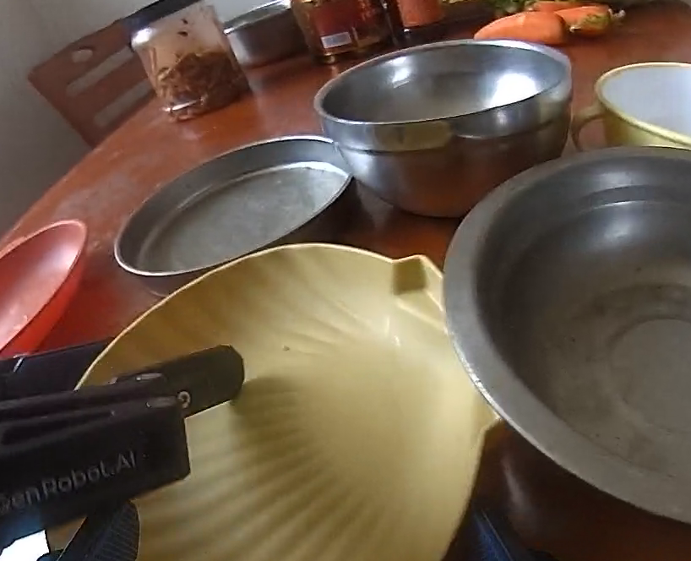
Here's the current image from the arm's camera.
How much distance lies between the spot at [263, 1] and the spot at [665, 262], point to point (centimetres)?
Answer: 132.6
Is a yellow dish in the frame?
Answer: Yes
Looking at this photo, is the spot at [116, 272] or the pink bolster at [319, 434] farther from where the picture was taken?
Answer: Not in frame
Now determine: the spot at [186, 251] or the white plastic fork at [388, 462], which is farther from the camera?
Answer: Not in frame
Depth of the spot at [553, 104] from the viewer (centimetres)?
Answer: 18.6
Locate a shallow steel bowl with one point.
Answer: [683, 334]
